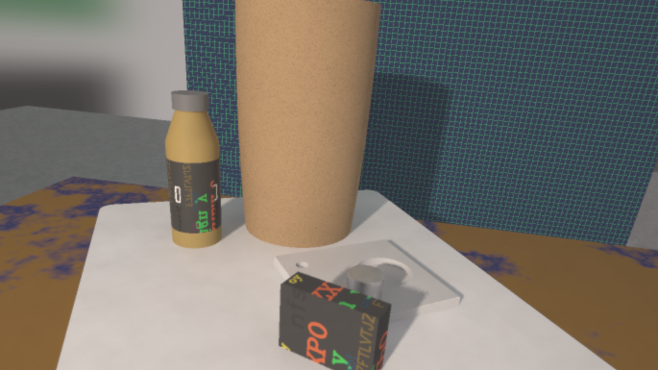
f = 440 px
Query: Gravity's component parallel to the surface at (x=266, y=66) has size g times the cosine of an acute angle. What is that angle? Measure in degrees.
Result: 0
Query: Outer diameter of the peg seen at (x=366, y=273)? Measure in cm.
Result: 3
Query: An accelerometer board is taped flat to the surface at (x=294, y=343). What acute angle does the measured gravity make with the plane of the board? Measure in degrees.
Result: 0
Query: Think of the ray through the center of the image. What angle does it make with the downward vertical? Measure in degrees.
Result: 72
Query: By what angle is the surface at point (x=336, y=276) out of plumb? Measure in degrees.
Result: 90
